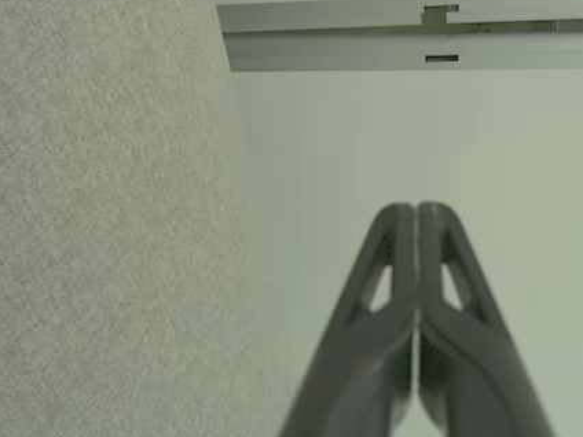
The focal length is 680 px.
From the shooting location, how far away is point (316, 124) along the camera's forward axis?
0.748 m

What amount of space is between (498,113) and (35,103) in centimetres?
55.6

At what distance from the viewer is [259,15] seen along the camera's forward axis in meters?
0.686

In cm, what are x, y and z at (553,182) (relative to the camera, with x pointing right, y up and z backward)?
(29.5, 4.1, -72.2)

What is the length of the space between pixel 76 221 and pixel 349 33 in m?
0.488

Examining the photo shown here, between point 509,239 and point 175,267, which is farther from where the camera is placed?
point 509,239

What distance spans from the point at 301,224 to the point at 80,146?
1.899 ft

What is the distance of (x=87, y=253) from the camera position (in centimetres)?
26.2

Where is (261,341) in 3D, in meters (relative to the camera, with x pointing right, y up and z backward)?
(-0.018, -0.083, -0.466)

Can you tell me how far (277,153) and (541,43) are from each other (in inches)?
12.44

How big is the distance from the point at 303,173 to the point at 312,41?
0.161 m

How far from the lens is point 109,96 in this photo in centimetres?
27.7

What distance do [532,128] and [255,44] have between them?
12.16 inches

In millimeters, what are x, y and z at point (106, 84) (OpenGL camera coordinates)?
(-71, 53, -275)

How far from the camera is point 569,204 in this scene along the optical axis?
28.88 inches

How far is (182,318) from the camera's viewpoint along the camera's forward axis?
0.342m

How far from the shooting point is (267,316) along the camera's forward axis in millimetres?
481

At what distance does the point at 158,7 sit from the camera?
32.0 centimetres

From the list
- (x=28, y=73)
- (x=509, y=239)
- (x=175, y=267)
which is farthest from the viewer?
(x=509, y=239)

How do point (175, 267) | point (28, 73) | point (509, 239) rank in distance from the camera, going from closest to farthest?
point (28, 73) < point (175, 267) < point (509, 239)

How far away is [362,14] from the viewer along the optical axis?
0.661 meters
